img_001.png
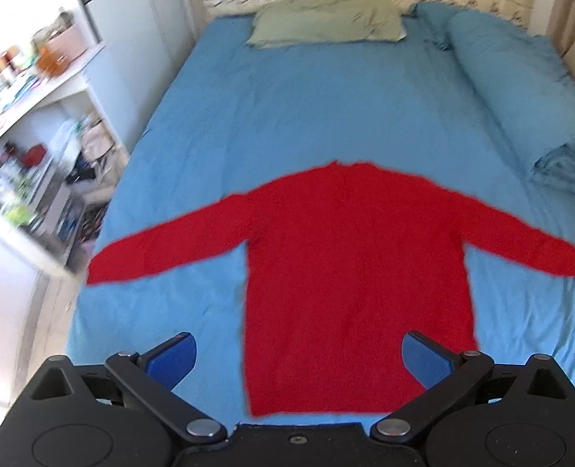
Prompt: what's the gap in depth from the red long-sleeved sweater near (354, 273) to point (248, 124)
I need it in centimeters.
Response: Point (248, 124) is farther by 29.4cm.

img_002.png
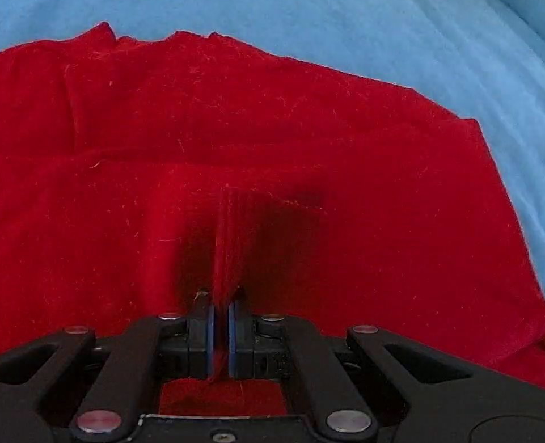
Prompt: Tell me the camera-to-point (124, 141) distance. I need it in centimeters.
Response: Approximately 19.0cm.

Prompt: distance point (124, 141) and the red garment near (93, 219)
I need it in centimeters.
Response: About 4.8cm.

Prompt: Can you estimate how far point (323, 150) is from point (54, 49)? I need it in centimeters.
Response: 17.0cm

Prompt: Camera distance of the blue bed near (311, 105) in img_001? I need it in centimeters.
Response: I'd say 91.7cm.

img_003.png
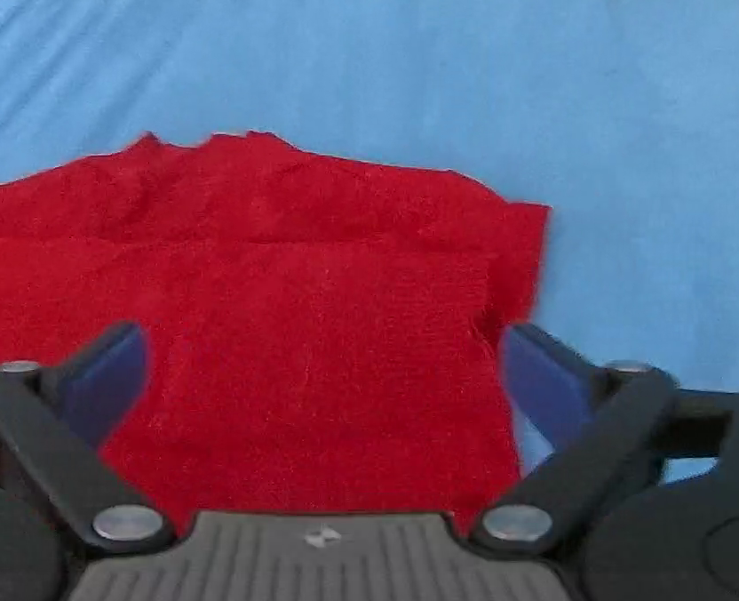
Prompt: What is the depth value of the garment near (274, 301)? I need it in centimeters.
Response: Its depth is about 32.3cm.

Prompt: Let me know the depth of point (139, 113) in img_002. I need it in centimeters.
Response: The camera is 20.2cm from point (139, 113) in img_002.

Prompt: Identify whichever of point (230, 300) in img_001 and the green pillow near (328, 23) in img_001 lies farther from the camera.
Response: The green pillow near (328, 23) in img_001 is the farther one.

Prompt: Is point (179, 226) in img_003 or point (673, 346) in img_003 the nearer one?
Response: That's point (673, 346) in img_003.

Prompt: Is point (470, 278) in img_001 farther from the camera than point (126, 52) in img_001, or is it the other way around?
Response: Point (126, 52) in img_001 is more distant.

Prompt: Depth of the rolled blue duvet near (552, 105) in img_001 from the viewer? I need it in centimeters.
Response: 61.2cm from the camera.

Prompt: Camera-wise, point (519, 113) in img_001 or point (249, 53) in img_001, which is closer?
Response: It looks like point (519, 113) in img_001 is nearer.

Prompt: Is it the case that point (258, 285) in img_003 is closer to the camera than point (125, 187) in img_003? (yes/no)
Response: Yes.

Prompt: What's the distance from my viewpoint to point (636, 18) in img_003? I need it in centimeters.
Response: That's 42.3cm.

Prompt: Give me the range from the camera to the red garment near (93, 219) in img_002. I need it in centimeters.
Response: Looks like 16.0cm.

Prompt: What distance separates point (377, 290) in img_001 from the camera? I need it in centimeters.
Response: It's roughly 57.4cm from the lens.

